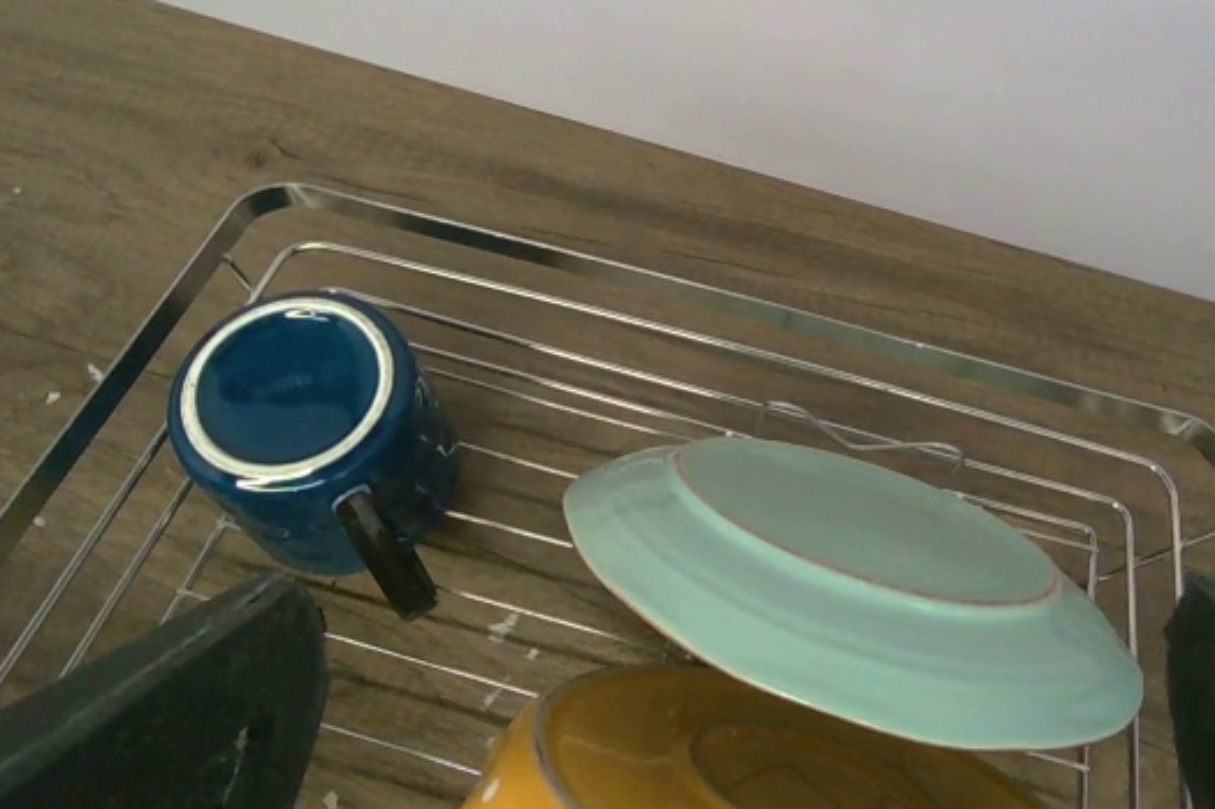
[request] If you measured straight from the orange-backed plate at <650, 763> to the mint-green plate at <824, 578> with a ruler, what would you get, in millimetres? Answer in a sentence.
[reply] Measured in 3D, the distance from the orange-backed plate at <650, 763> to the mint-green plate at <824, 578> is 70 mm.
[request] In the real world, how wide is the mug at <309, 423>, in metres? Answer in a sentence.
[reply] The true width of the mug at <309, 423> is 0.110 m.
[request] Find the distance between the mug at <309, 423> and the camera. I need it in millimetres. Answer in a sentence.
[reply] The range from the camera to the mug at <309, 423> is 307 mm.
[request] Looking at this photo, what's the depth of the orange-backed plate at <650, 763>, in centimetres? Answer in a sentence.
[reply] The range from the camera to the orange-backed plate at <650, 763> is 24.7 cm.
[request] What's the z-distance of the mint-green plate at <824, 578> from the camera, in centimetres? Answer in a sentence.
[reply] In this image, the depth of the mint-green plate at <824, 578> is roughly 24.6 cm.
